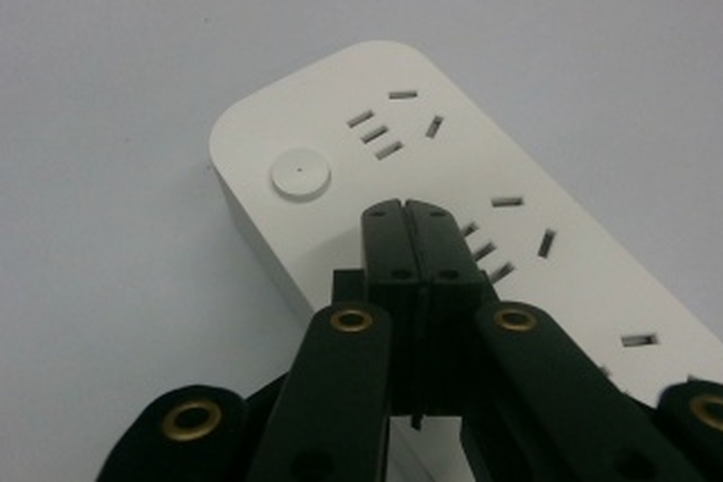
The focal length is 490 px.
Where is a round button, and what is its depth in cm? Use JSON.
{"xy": [300, 176], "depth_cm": 11.7}
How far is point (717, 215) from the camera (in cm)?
15.5
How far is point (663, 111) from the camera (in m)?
0.17
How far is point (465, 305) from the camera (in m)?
0.08
